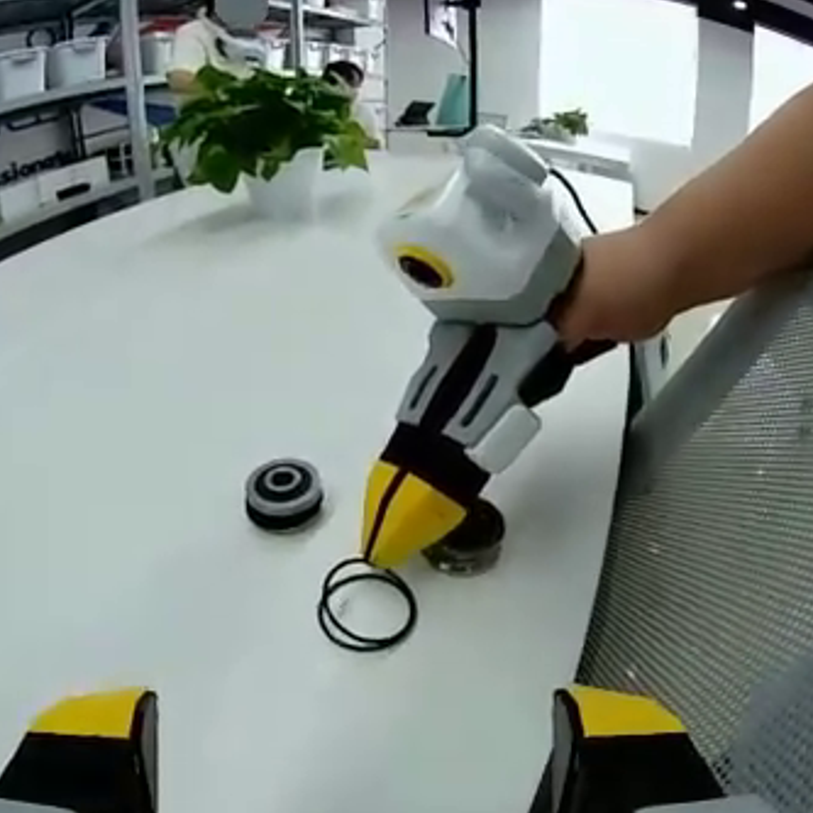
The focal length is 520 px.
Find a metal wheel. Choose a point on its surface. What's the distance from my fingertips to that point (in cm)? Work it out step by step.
Where the fingertips would meet: at (395, 702), depth ≈ 11.6 cm
Metal wheel: at (284, 491), depth ≈ 26.8 cm
Forward = object depth - fingertip depth = 26.8 - 11.6 = 15.2 cm
Right of the fingertips ≈ -5.4 cm
Down from the fingertips ≈ -4.2 cm
Distance = √(forward² + right² + down²) = √(15.2² + (-5.4)² + (-4.2)²) = 16.7 cm
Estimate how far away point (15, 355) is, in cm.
46.6
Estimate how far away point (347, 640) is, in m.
0.224
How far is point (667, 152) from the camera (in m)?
3.677
